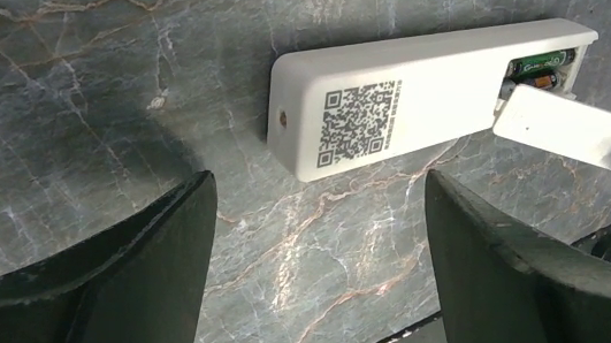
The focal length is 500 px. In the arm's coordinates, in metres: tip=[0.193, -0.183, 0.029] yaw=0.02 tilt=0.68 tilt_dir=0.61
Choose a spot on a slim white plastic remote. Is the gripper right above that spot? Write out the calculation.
Slim white plastic remote: at (373, 100)
Spot straight below the gripper: (315, 179)
Error right in the image ≈ 0.020 m
Error up in the image ≈ 0.022 m
Image right, in the arm's axes = (cos(yaw), sin(yaw)) = (cos(0.02), sin(0.02)) = (1.000, 0.020)
Image up, in the arm's axes = (-sin(yaw), cos(yaw)) = (-0.020, 1.000)
Move = error right · image right + error up · image up = 0.020 · (1.000, 0.020) + 0.022 · (-0.020, 1.000) = (0.020, 0.022) m
Goal = tip + move = (0.193, -0.183) + (0.020, 0.022) = (0.213, -0.161) m
Distance to move = √(0.020² + 0.022²) = 0.030 m
Lined up (within 0.02 m)? 0.030 ≥ 0.02, so no
